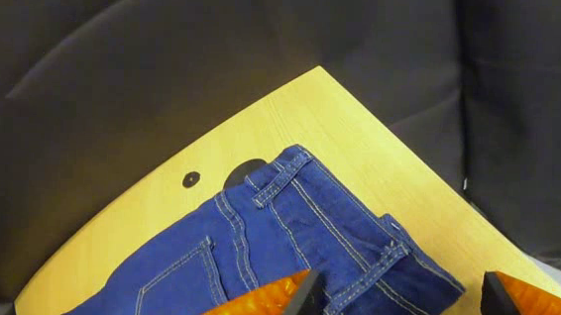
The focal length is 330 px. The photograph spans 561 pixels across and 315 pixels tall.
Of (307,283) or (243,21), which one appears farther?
(243,21)

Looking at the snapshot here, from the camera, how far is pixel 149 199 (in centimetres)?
37.7

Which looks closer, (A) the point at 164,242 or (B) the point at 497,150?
(A) the point at 164,242

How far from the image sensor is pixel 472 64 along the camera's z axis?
0.378m

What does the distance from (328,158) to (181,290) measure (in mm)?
181

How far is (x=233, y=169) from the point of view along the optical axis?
33.2 cm

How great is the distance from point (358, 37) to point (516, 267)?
34.7 centimetres

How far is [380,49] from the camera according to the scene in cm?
38.6

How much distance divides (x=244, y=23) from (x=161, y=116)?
0.516 ft

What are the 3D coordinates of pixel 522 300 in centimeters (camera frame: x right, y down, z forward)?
(8.7, 6.7, 8.6)

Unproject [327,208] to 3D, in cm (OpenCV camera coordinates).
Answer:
(3.3, 4.2, 22.6)

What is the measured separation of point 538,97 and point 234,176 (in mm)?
395

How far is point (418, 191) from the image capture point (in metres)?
0.207

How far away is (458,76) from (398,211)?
1.092 ft

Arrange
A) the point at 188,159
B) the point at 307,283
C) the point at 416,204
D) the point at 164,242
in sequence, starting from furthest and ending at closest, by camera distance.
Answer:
the point at 188,159 > the point at 164,242 > the point at 416,204 > the point at 307,283

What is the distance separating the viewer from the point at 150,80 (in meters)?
0.342

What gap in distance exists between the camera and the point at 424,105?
1.437 feet

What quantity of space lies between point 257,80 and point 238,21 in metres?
0.089

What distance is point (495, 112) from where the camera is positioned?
1.282ft

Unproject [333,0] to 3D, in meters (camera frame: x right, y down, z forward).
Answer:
(0.049, -0.209, 0.333)

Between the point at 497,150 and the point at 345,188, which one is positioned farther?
the point at 497,150

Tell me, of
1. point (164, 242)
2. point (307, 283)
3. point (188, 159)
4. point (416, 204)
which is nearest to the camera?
point (307, 283)

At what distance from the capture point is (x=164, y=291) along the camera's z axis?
0.242 meters
